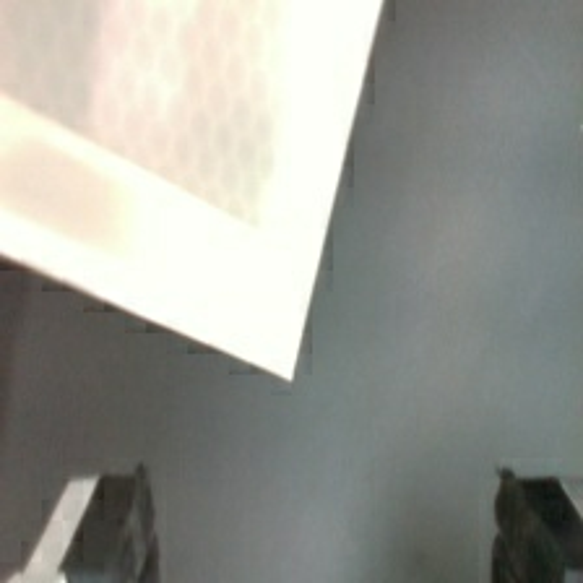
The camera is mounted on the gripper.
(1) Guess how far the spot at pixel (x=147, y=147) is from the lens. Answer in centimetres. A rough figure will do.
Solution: I'd say 12 centimetres.
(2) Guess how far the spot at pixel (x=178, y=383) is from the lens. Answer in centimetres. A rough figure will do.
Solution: I'd say 14 centimetres.
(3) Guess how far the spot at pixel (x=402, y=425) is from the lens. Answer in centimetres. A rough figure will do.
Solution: I'd say 15 centimetres.
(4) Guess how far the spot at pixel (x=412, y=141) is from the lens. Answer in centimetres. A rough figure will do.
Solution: I'd say 13 centimetres.
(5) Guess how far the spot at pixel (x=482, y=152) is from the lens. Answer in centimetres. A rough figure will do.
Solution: I'd say 13 centimetres.
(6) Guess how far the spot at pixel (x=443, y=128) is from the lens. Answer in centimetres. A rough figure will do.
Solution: I'd say 13 centimetres.
